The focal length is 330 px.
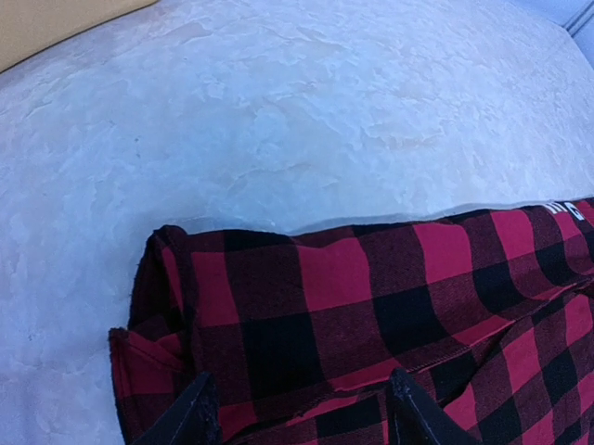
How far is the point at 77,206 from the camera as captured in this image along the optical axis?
185 mm

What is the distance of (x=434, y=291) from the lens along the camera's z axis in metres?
0.189

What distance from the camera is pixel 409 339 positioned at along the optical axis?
175mm

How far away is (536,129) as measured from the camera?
0.299 m

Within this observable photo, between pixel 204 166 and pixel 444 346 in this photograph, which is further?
pixel 204 166

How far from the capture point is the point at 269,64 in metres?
0.249

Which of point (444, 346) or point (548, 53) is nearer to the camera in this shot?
point (444, 346)

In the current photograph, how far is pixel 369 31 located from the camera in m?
0.288

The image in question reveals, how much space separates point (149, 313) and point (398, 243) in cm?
15.1

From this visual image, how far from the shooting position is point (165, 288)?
169mm

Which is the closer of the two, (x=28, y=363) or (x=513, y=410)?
(x=28, y=363)

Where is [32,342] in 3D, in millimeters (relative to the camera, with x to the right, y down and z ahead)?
(-170, 77, 152)

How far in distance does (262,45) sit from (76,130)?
168 millimetres

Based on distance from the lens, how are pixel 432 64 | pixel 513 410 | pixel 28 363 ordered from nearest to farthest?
pixel 28 363 → pixel 513 410 → pixel 432 64

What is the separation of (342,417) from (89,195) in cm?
21.3

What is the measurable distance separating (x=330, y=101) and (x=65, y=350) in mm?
260

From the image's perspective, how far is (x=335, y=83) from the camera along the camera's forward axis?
0.254 m

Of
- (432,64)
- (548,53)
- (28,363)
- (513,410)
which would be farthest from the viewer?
(548,53)

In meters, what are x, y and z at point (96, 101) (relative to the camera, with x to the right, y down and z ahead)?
(-0.158, -0.095, 0.211)

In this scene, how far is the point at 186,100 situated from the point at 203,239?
0.401 ft

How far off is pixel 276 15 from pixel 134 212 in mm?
226

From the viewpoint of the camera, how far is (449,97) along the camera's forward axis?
27.9cm

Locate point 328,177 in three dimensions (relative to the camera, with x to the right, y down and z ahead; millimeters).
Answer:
(21, -31, 224)
